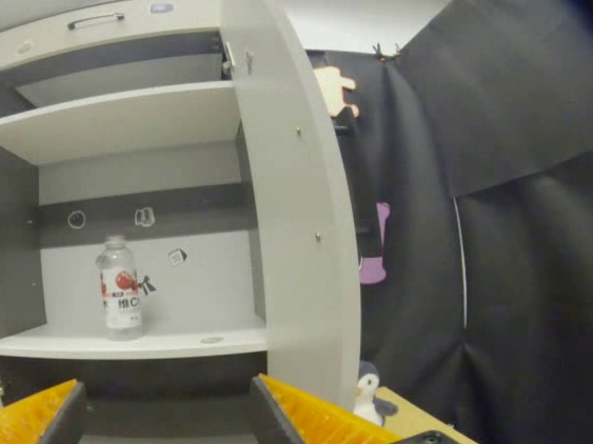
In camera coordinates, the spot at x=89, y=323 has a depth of 645mm.
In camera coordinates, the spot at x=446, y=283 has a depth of 1122mm.
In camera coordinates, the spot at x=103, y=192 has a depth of 701mm.
